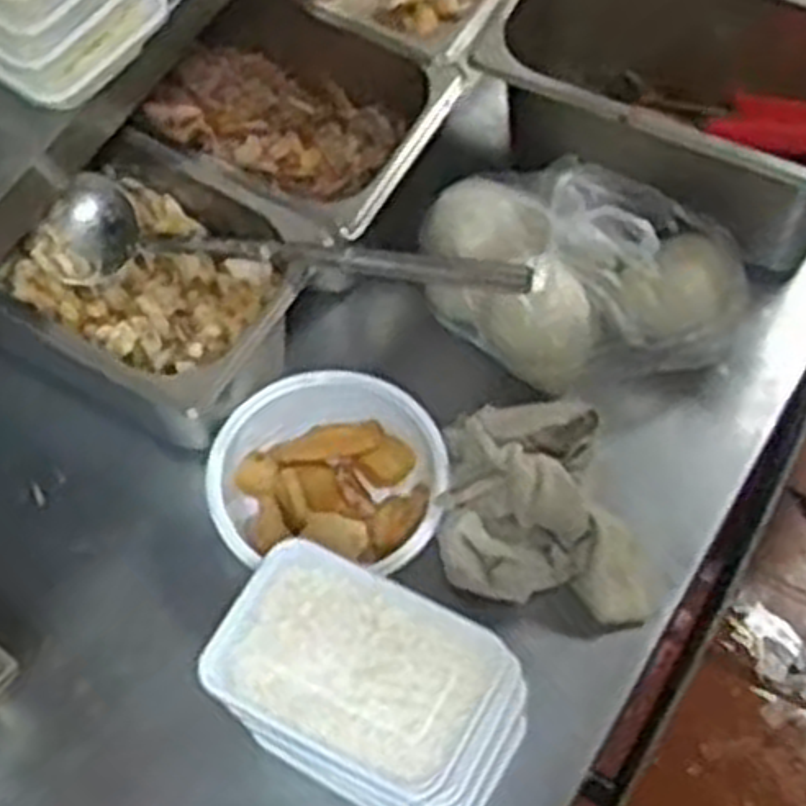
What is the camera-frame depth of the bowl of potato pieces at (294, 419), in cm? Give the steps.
Edges: (204, 472), (449, 472)
Physical size parallel to the image plane ≈ 18.2 cm
Size in pixels = 449 − 204 = 245 px
Focal length ≈ 1240 px
Distance = focal length × physical size ÷ size in pixels = 1240 × 18.2 ÷ 245 = 92.1 cm
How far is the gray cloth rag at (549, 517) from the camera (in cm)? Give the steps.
Edges: (590, 406), (590, 616)
Physical size parallel to the image plane ≈ 15.2 cm
Size in pixels = 616 − 406 = 210 px
Distance = focal length × physical size ÷ size in pixels = 1240 × 15.2 ÷ 210 = 89.8 cm
